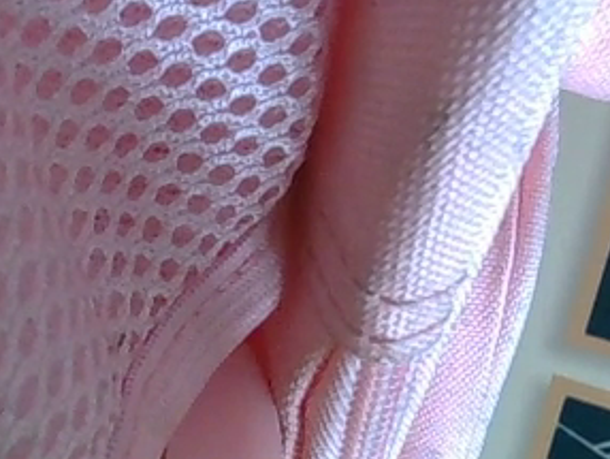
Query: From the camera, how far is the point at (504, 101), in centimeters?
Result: It's 7 centimeters away.
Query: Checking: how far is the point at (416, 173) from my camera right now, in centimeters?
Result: The camera is 7 centimeters from the point at (416, 173).
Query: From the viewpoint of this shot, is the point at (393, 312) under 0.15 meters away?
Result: yes
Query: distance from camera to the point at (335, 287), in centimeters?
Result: About 8 centimeters from the camera.
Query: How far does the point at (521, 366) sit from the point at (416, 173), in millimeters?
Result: Somewhere around 530 millimeters.
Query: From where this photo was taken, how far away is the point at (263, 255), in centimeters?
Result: 8 centimeters from the camera.
